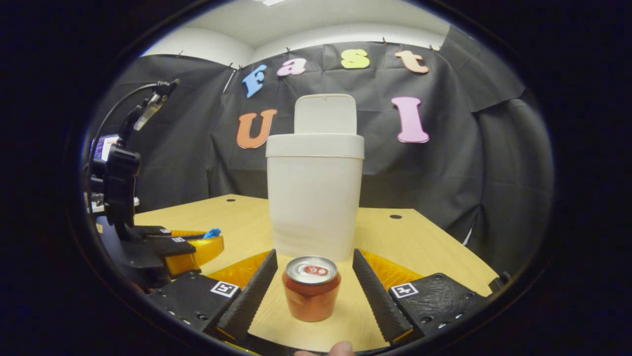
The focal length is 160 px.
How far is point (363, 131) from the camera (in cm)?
71.6
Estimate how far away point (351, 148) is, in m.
0.269
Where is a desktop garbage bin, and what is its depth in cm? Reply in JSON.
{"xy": [315, 198], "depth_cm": 28.8}
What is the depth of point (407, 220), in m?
0.536
